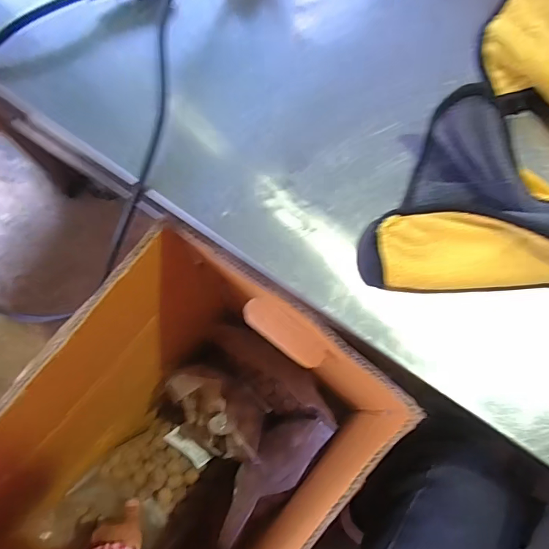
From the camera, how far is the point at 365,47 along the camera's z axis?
0.414m

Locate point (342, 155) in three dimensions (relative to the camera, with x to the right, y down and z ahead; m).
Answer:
(0.061, -0.095, 0.373)

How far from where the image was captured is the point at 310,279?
0.338m

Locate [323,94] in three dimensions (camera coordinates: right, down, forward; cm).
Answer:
(4.7, -14.9, 39.6)

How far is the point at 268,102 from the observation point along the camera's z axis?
0.390 metres

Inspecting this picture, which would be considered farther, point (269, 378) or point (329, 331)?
point (269, 378)

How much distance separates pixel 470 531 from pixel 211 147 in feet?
1.275

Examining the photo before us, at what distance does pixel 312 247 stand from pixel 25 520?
0.528 m

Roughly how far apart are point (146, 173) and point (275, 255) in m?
0.117

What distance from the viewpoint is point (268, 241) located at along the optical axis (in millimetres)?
350

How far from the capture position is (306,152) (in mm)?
376

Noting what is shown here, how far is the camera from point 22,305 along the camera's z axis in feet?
3.088

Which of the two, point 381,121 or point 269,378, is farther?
point 269,378

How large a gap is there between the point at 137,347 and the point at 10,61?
0.932 feet

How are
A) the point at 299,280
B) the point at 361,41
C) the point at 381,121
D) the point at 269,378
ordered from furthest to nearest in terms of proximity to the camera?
the point at 269,378
the point at 361,41
the point at 381,121
the point at 299,280

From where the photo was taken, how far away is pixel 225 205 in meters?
0.360

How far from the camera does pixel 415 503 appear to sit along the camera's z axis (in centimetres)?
35.2

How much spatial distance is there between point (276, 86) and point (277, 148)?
5.8 cm

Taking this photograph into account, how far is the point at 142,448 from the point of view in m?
0.682

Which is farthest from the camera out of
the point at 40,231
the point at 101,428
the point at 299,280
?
the point at 40,231

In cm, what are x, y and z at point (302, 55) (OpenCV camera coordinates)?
(3.0, -18.6, 41.3)

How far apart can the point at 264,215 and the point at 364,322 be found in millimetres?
116

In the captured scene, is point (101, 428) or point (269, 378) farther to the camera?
point (269, 378)
